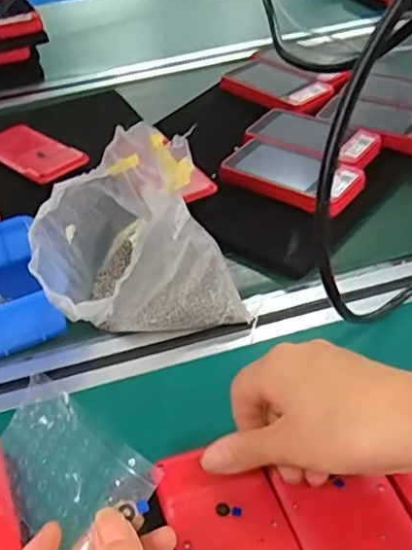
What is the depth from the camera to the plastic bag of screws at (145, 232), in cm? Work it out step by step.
Edge pixels: (29, 268), (229, 270)
Actual span parallel to the image plane ≈ 14.1 cm
Span in pixels = sqrt((229 - 29)^2 + (270 - 268)^2) = 200 px
Focal length ≈ 580 px
Distance from the camera = focal length * actual span / span in pixels = 580 * 14.1 / 200 = 40.9 cm
